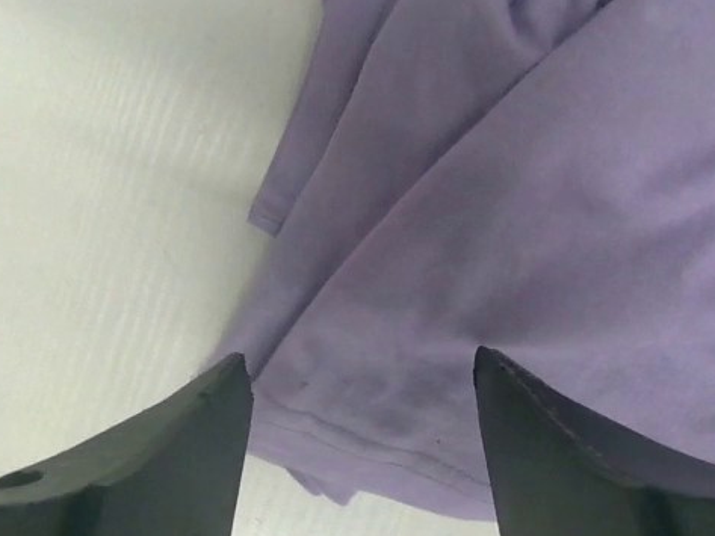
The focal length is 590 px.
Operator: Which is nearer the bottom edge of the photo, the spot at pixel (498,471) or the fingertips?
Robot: the spot at pixel (498,471)
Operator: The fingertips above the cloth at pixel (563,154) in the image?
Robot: no
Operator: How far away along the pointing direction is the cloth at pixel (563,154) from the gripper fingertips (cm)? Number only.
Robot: 3.7
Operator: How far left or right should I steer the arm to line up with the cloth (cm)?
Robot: 4.9 to the right
